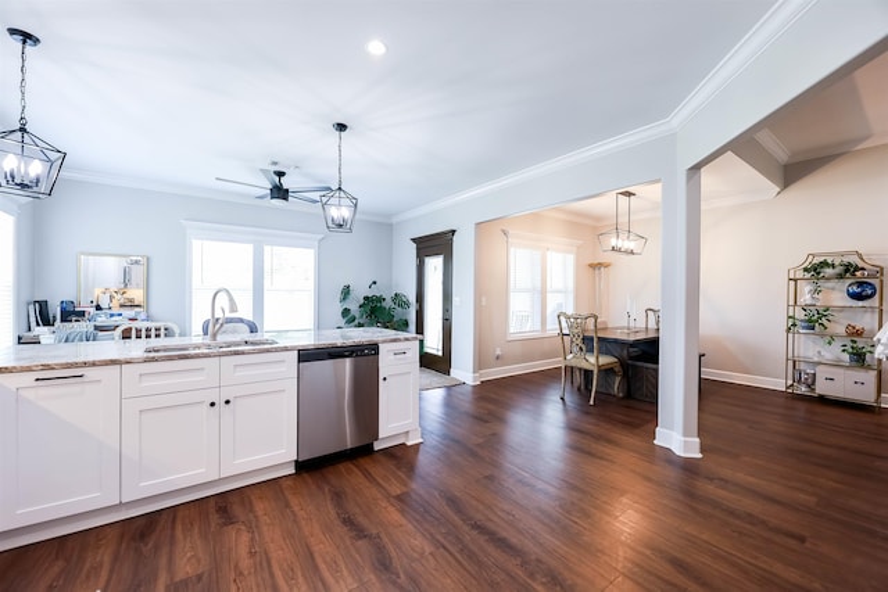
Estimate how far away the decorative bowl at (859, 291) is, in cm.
431.2
